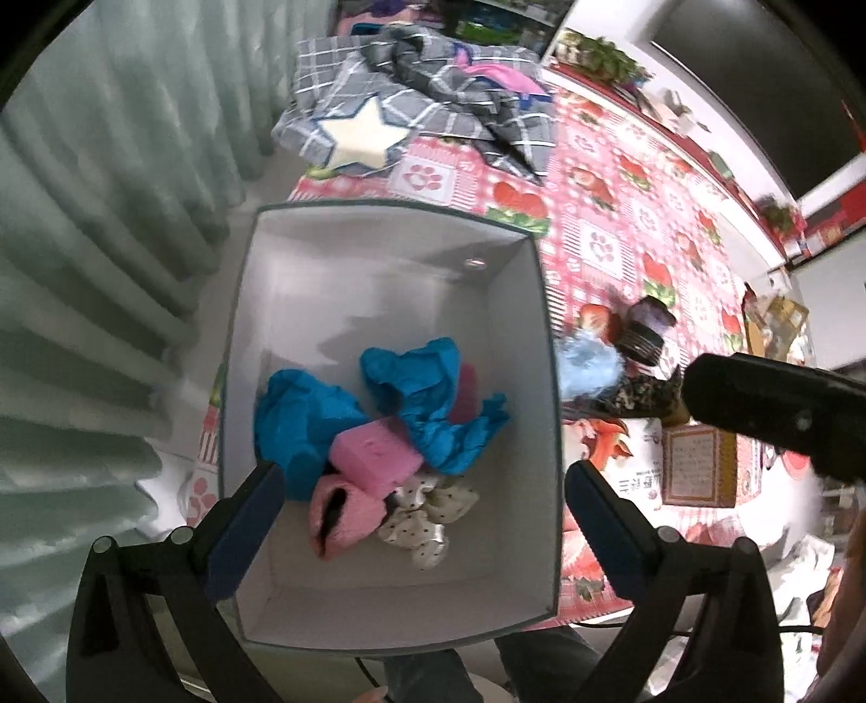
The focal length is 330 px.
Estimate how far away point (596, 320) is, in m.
0.34
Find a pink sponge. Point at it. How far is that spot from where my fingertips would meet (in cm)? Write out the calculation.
Where the fingertips would meet: pixel (423, 455), depth ≈ 13.1 cm
Pink sponge: pixel (374, 455), depth ≈ 20.1 cm
Ahead = object depth - fingertip depth = 20.1 - 13.1 = 7.0 cm
Right of the fingertips ≈ -3.1 cm
Down from the fingertips ≈ 1.9 cm
Straight-line distance = sqrt(ahead^2 + right^2 + down^2) = sqrt(7.0^2 + (-3.1)^2 + 1.9^2) = 7.9 cm
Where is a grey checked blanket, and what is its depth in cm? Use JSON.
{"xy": [434, 84], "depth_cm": 29.7}
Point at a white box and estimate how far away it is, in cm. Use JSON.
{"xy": [338, 279], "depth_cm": 28.4}
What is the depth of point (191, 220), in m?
0.60
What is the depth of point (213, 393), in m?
0.24
